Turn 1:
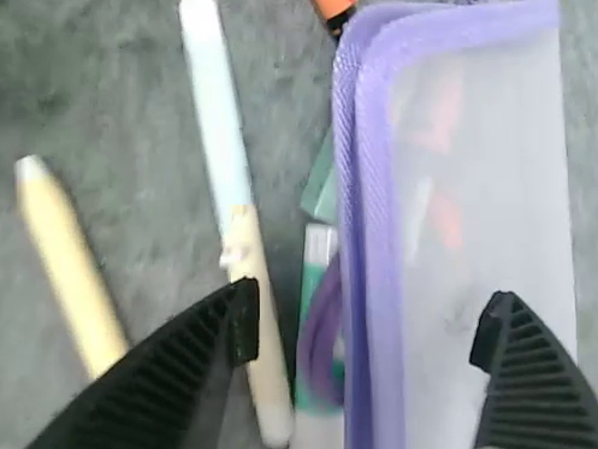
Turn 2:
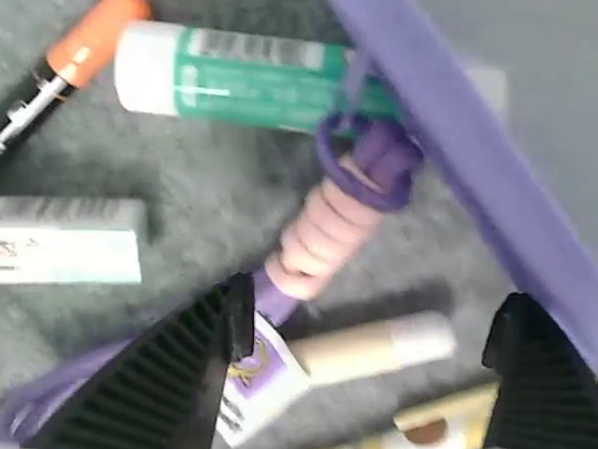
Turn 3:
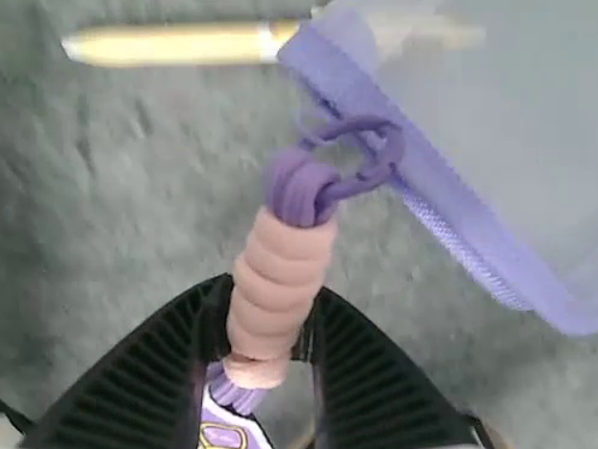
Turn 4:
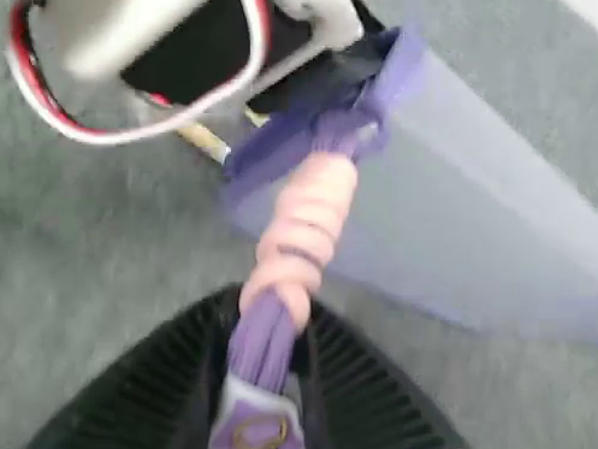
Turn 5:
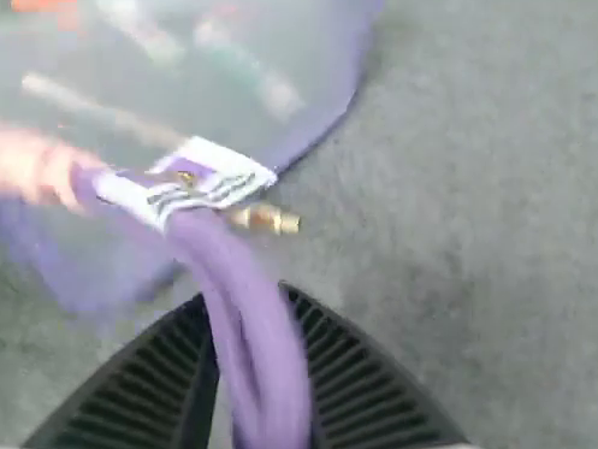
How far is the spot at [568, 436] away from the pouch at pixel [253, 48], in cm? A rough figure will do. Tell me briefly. Somewhere around 28 centimeters.
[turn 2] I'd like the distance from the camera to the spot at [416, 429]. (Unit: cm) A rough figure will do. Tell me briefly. The spot at [416, 429] sits about 17 centimeters away.
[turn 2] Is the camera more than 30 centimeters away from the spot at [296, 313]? nope
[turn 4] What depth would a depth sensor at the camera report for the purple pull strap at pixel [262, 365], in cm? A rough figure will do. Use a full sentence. The camera is 11 centimeters from the purple pull strap at pixel [262, 365].
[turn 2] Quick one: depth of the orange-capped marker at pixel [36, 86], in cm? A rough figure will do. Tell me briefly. Its depth is about 13 centimeters.
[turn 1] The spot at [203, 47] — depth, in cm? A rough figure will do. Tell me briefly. Depth: 15 centimeters.
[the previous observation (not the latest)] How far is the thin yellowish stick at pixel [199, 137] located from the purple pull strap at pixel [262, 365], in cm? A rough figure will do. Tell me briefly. It comes to 21 centimeters.
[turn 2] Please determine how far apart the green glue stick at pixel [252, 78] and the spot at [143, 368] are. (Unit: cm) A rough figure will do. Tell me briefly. Straight line: 6 centimeters.
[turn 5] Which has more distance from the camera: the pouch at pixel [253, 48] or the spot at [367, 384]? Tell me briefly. The farther one is the pouch at pixel [253, 48].
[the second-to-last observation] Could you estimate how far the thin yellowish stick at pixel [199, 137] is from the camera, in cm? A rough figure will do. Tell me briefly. Around 30 centimeters.
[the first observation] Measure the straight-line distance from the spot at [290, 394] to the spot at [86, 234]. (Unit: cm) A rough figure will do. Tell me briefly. About 8 centimeters apart.
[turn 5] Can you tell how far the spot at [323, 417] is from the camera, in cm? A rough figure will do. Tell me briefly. It's 9 centimeters away.
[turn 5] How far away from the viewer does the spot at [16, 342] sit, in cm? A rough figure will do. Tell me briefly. It's about 28 centimeters away.
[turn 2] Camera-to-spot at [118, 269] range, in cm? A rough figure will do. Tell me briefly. Its depth is about 14 centimeters.
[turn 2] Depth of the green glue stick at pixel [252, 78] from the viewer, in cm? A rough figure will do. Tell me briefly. 12 centimeters.
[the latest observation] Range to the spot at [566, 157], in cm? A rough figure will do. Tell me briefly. Roughly 35 centimeters from the viewpoint.
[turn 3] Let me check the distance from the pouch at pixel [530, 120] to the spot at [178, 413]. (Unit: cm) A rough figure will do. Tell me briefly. ~17 centimeters
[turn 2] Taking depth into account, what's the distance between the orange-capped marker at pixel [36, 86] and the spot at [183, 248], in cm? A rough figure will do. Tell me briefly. Roughly 5 centimeters.
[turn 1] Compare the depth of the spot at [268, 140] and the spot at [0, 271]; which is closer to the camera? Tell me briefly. Looks like the spot at [0, 271].
